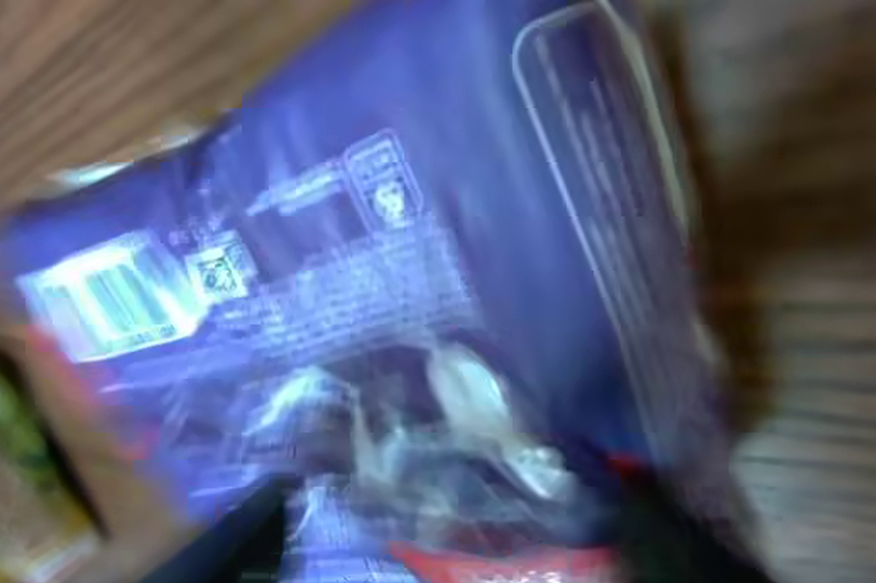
From the jaws, how far left or right is the white barcode @ <110, 296> (centimeters)? Roughly is fine. Don't use digits.
Answer: twelve centimetres left
Depth reading at the white barcode @ <110, 296> (centimeters)? Roughly is fine. Don't use digits.
Answer: nineteen centimetres
